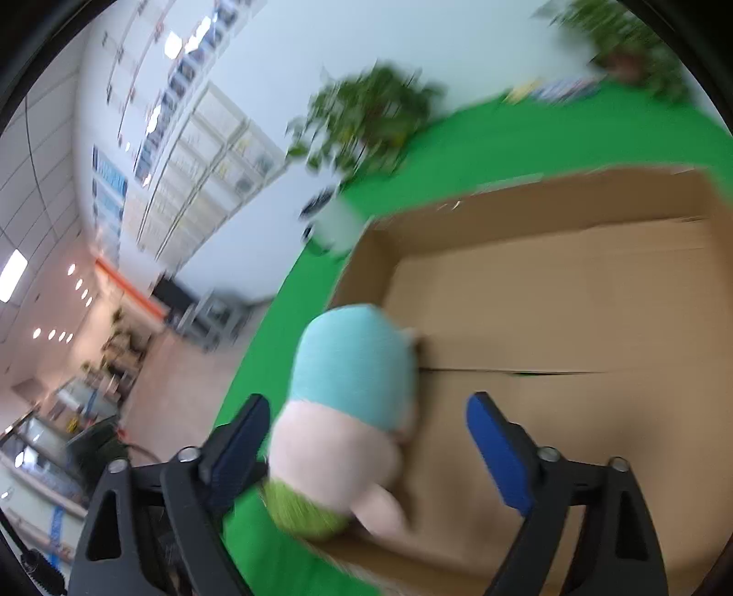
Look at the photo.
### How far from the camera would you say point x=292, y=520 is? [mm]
roughly 150 mm

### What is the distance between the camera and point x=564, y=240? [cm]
roughly 22.3 cm

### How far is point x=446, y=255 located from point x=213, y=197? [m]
roughly 1.944 m

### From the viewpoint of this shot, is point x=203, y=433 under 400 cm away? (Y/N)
Y

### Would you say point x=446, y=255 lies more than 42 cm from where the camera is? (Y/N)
N

